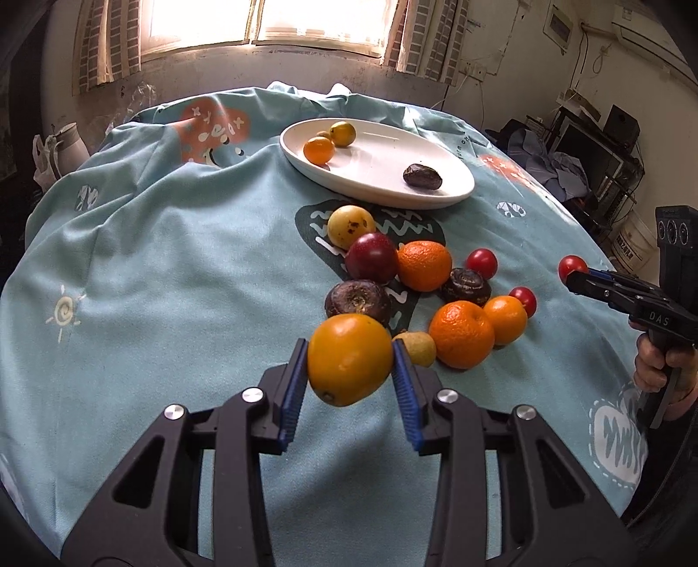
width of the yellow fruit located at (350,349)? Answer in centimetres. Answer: 3.5 cm
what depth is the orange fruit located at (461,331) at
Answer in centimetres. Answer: 14.8 cm
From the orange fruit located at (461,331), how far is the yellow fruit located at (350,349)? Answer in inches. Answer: 3.2 in
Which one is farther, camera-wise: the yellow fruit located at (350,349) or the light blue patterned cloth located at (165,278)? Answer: the light blue patterned cloth
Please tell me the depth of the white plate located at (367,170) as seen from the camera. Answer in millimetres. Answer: 323 mm
